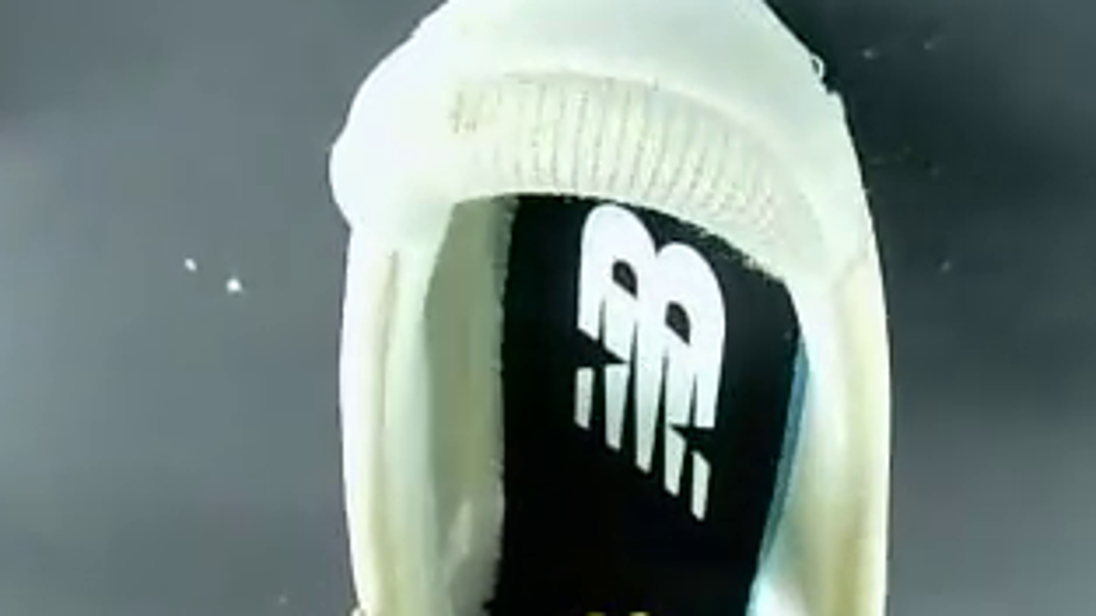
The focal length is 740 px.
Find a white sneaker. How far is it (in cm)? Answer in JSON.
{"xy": [611, 386], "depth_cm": 13.6}
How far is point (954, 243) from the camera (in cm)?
16.6
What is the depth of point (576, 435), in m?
0.138
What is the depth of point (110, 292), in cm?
17.4
